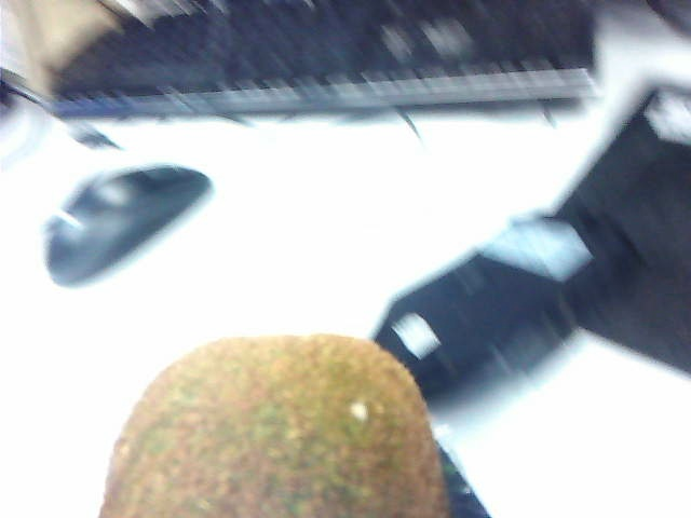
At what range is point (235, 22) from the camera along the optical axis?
0.418 metres

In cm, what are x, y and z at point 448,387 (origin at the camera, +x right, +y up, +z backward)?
(3.1, -4.2, -16.0)

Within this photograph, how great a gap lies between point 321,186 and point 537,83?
0.469 feet

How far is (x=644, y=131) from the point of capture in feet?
0.942

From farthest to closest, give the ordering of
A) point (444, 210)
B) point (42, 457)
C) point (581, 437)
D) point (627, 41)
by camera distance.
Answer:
point (627, 41), point (444, 210), point (42, 457), point (581, 437)

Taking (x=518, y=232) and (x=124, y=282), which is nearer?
(x=518, y=232)

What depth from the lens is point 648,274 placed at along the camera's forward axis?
8.66 inches

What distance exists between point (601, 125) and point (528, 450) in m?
0.210

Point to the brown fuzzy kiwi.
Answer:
(274, 433)

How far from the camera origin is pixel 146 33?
0.447 metres

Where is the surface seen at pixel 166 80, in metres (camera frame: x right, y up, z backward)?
(-0.148, 0.142, -0.394)

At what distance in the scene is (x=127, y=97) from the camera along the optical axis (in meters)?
0.396

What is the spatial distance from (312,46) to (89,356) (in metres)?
0.260

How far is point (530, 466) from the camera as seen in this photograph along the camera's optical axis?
17.6 centimetres

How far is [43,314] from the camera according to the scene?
0.282m

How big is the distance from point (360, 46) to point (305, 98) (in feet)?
0.185

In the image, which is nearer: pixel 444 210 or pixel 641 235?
pixel 641 235

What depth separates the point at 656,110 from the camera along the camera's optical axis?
0.298 m
